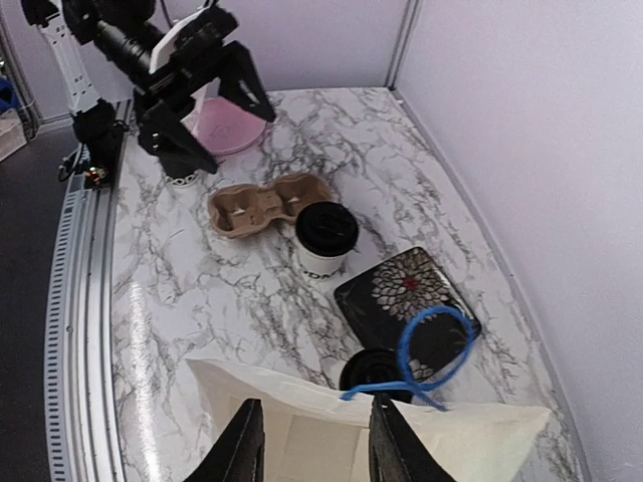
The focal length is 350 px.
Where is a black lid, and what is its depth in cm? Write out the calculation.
Pixel: (327, 228)
Edge pixels: (295, 229), (358, 229)
Span in pixels = 358 - 295 = 63 px
Real span: about 8.5 cm
Depth = focal length * real span / span in pixels = 350 * 8.5 / 63 = 47.2 cm
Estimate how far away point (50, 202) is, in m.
0.58
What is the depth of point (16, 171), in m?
0.61
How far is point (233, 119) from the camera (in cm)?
74.9
